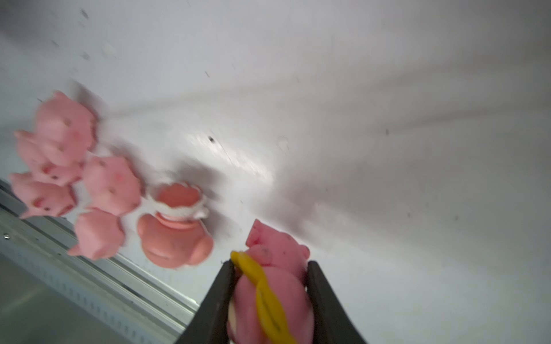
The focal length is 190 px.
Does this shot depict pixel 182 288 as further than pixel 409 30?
Yes

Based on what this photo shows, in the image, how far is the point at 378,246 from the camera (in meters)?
0.13

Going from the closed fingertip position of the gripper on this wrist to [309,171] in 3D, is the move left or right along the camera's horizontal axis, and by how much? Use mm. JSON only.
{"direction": "right", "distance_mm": 27}

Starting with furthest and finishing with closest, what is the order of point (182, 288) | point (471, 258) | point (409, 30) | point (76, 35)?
point (182, 288), point (76, 35), point (471, 258), point (409, 30)

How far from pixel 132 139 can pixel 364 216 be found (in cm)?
17.8

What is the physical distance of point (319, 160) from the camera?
0.12m

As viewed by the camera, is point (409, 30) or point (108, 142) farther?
point (108, 142)

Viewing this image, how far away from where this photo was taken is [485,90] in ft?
0.30

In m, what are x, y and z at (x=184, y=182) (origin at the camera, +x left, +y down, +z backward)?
(0.064, 0.014, -0.148)

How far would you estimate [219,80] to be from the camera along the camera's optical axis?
0.12m

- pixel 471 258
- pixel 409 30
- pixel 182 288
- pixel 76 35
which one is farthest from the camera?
pixel 182 288

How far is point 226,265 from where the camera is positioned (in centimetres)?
8.9

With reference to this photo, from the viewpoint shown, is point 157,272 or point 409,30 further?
point 157,272

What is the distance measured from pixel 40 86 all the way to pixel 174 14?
14.4 cm

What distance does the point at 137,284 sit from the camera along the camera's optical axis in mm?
210

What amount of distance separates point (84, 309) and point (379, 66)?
1.323 feet

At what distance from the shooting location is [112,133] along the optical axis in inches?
6.12

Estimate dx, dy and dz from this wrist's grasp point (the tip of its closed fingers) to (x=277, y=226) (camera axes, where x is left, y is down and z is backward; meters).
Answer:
(-0.008, -0.007, -0.047)

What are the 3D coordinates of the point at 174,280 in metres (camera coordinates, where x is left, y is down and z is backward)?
(0.092, 0.109, -0.190)

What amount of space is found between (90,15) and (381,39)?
182mm

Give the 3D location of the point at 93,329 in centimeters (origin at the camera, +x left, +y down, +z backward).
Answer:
(22.9, 20.6, -25.2)

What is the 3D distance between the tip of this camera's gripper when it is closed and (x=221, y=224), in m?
0.07

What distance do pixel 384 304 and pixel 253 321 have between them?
12.1cm

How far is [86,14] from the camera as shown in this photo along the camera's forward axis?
0.13 meters

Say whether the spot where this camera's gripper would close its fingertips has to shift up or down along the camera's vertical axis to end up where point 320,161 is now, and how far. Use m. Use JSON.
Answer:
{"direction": "up", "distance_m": 0.051}

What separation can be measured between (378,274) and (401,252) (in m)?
0.02

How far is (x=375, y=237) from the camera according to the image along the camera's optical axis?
125mm
